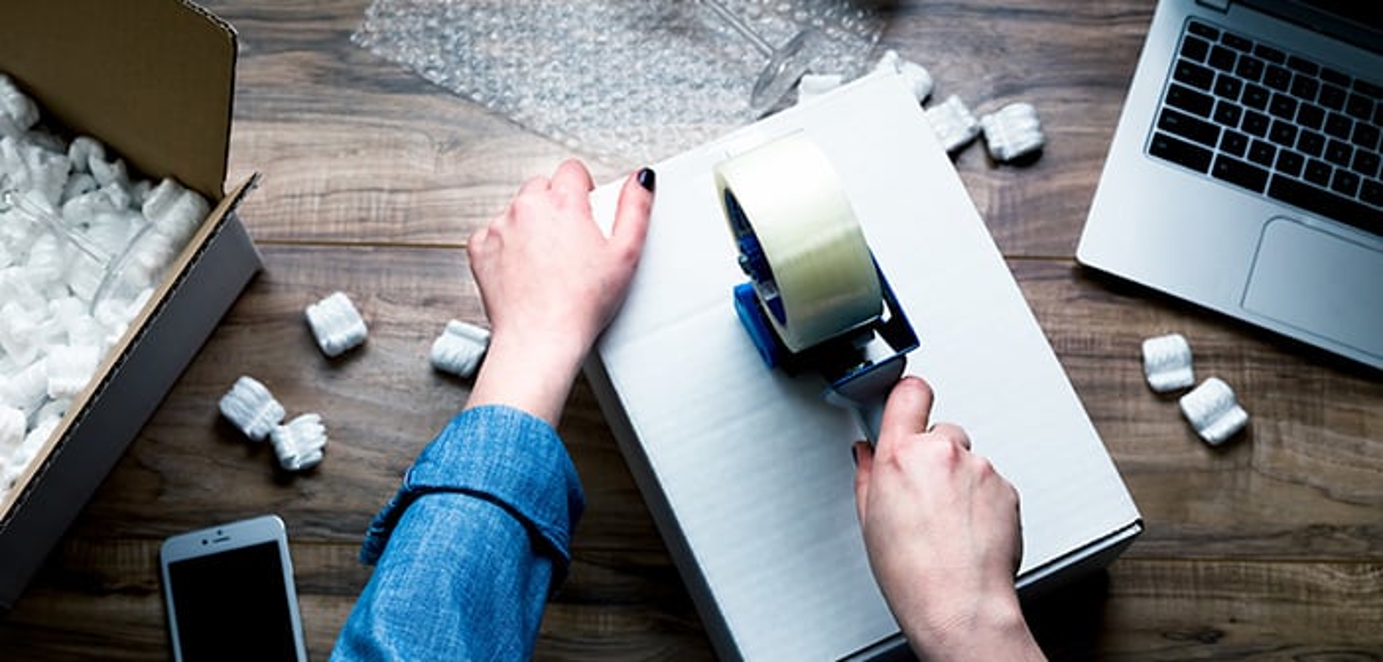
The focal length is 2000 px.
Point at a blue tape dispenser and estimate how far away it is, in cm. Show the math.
Location: (810, 278)
Edge pixels: (755, 148), (877, 436)
Size in the image = √((877 − 755)² + (436 − 148)²) = 313 px
True size ≈ 14.5 cm
Distance from the camera = focal length × true size ÷ size in the image = 2000 × 14.5 ÷ 313 = 92.7 cm
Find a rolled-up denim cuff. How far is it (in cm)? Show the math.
Location: (495, 477)
Edge pixels: (400, 485), (576, 473)
Size in the image = √((576 − 400)² + (485 − 473)²) = 176 px
True size ≈ 8.9 cm
Distance from the camera = focal length × true size ÷ size in the image = 2000 × 8.9 ÷ 176 = 101.1 cm
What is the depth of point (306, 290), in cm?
117.7
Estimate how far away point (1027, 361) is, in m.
1.035
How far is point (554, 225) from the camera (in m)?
1.057
